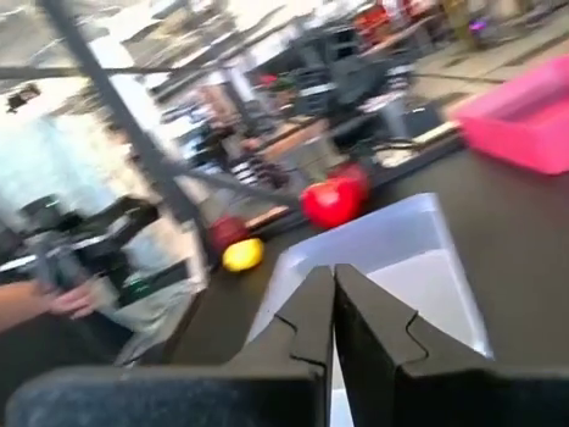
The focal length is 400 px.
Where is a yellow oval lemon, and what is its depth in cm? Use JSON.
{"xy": [241, 258], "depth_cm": 68.4}
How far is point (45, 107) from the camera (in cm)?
398.2
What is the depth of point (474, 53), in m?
4.85
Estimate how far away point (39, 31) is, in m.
3.97
